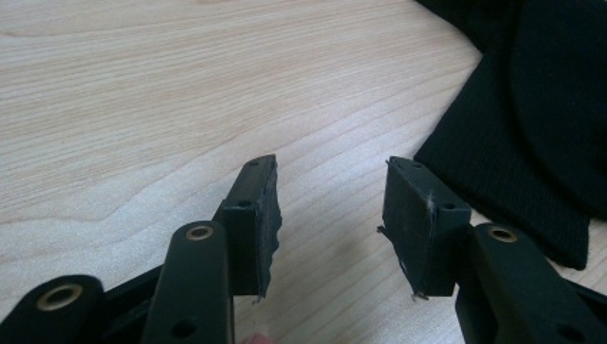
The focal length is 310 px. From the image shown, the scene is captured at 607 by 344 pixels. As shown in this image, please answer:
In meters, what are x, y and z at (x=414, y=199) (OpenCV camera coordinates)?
(0.028, 0.007, 0.080)

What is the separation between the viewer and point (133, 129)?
0.430ft

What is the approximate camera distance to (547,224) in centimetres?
12.8

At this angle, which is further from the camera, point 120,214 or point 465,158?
point 465,158

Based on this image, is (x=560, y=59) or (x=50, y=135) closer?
(x=50, y=135)

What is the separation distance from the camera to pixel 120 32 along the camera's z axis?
15.5cm

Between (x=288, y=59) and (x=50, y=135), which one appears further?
(x=288, y=59)

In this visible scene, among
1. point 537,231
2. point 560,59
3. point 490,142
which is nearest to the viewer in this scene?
point 537,231

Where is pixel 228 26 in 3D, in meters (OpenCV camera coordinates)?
(-0.040, -0.078, 0.166)

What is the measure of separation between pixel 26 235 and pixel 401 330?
135 mm

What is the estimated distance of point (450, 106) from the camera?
0.156m

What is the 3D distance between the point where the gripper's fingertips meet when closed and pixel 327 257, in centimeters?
2.4

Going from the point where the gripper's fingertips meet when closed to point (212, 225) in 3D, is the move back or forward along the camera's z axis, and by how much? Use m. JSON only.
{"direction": "back", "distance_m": 0.043}

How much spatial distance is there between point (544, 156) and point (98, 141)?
7.84 inches

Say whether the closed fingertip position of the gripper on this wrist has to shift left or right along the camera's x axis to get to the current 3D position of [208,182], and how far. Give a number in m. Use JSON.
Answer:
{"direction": "left", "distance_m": 0.048}

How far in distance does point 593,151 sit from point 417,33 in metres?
0.108

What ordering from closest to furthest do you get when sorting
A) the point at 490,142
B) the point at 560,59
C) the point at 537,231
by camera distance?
1. the point at 537,231
2. the point at 490,142
3. the point at 560,59

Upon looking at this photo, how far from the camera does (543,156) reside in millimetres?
145

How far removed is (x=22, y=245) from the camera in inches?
4.17

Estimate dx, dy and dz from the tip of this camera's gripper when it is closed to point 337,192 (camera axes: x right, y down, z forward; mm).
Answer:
(4, 1, 15)

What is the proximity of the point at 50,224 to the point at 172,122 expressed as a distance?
5.8cm

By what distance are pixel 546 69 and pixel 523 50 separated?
0.016m

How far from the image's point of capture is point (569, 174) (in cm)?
14.2

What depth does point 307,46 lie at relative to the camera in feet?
0.544

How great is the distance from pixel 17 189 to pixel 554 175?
22.2 cm

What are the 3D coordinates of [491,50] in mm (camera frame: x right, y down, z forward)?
(107, -69, 176)

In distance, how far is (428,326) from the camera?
10.8 cm
